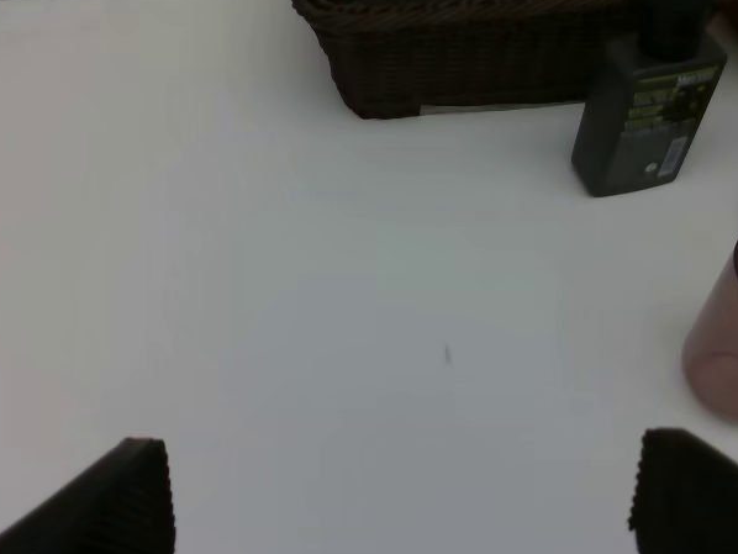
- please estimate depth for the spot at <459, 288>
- 0.466 m
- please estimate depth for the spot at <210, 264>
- 0.478 m
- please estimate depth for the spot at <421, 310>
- 0.456 m
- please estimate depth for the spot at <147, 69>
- 0.600 m
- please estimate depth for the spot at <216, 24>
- 0.639 m
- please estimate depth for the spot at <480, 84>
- 0.534 m
